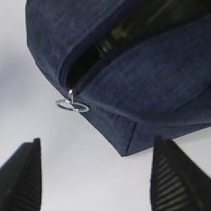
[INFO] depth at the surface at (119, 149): 34.2 cm.
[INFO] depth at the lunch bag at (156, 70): 22.5 cm.
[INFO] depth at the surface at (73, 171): 36.9 cm.
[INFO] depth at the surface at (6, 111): 39.1 cm.
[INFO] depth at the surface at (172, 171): 9.7 cm.
